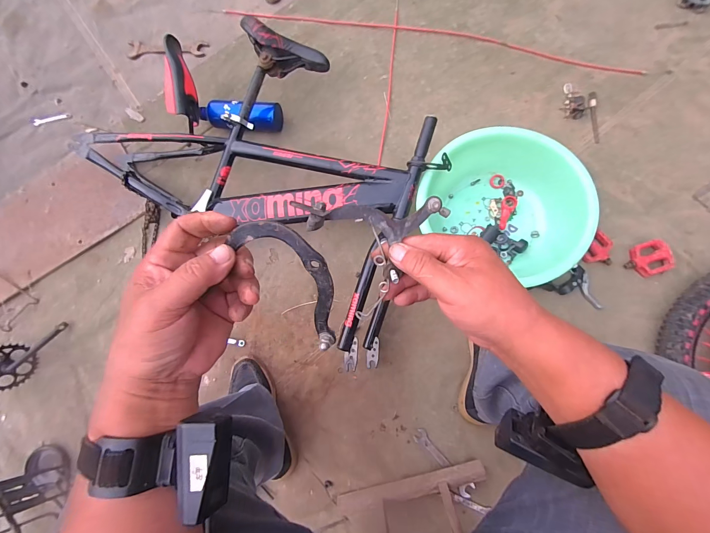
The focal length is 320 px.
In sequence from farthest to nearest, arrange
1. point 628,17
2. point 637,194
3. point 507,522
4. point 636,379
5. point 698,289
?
point 628,17 → point 637,194 → point 698,289 → point 507,522 → point 636,379

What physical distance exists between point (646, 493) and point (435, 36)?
105.3 cm

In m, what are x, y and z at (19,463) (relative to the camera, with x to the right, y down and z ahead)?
(-0.833, 0.489, 0.792)

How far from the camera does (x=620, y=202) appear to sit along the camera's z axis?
0.78 metres

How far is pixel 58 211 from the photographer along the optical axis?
0.85 metres

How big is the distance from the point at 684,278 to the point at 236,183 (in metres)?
1.11

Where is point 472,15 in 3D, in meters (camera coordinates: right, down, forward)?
(0.328, -0.703, 0.894)

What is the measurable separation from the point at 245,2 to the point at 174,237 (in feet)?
3.49

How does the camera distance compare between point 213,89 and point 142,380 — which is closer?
point 142,380

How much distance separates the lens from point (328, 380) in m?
0.75

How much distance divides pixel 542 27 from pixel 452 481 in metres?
1.18

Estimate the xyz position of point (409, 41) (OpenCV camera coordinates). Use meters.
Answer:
(0.153, -0.634, 0.898)

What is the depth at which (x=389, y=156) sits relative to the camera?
0.85m

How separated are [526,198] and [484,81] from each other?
352 mm

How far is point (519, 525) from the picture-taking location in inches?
12.65

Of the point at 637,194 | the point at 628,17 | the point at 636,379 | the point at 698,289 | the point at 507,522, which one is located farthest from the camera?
the point at 628,17

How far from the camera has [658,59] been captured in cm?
83.3

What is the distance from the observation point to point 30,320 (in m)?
0.82

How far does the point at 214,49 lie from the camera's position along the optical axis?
93.6cm

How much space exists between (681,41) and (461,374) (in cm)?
105.2

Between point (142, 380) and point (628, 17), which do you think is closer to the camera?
point (142, 380)

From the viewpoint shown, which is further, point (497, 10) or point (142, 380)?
point (497, 10)

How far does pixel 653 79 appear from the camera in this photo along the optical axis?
83.2 centimetres
